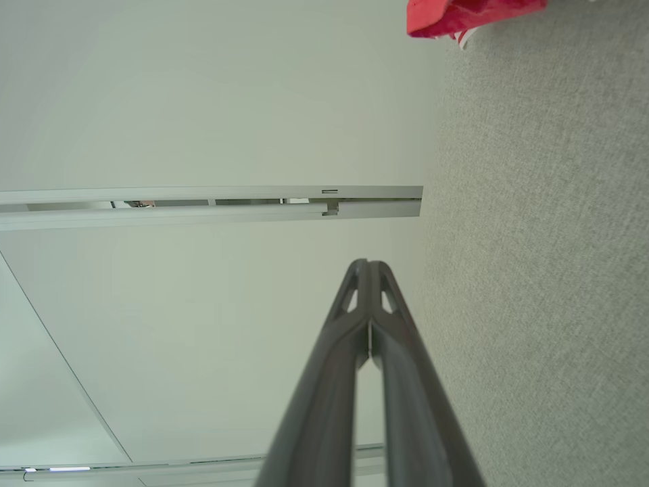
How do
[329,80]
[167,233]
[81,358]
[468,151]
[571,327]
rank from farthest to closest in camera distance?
[81,358] → [167,233] → [329,80] → [468,151] → [571,327]

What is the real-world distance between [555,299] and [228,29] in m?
0.613

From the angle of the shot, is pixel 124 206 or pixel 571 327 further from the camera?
pixel 124 206

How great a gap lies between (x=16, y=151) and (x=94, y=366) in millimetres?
530

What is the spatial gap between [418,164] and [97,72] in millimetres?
598

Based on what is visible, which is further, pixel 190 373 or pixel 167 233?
pixel 190 373

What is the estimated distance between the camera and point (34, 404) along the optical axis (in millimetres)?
935

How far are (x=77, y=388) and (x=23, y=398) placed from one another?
158 millimetres

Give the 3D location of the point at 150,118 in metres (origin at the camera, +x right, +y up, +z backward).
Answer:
(-0.308, 0.223, -0.624)

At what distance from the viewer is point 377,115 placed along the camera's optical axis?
0.629 m

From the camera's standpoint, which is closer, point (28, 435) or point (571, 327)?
point (571, 327)

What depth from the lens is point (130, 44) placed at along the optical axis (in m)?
0.568

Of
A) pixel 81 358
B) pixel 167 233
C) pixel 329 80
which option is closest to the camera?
pixel 329 80

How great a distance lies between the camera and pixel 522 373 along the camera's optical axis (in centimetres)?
19.5

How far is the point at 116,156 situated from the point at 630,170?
0.748 m

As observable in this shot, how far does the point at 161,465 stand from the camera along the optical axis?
108.5cm

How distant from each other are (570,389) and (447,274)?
16.3 cm

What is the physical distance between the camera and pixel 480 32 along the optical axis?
24.1cm

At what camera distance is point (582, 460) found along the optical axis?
14.8 cm

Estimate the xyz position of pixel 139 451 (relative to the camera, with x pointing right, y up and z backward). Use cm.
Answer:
(-56.1, -63.5, -105.5)

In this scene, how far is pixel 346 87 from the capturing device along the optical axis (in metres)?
0.604

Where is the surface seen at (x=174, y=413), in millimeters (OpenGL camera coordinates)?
(-419, -482, -979)

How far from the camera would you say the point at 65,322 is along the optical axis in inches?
31.98
